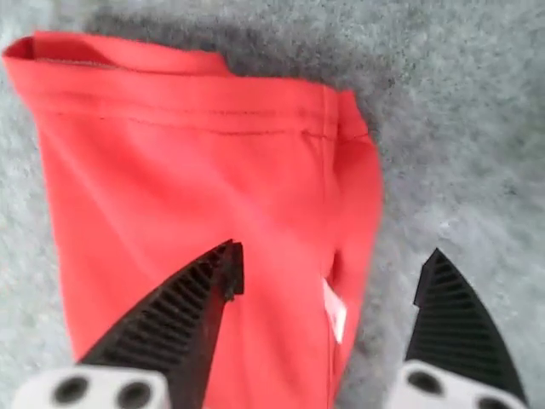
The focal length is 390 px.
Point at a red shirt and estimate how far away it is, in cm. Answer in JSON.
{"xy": [197, 170], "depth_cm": 17.0}
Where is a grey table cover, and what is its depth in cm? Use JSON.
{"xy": [477, 128], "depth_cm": 13.8}
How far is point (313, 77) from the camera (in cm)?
14.9
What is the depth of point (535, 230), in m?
0.146
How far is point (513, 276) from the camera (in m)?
0.154
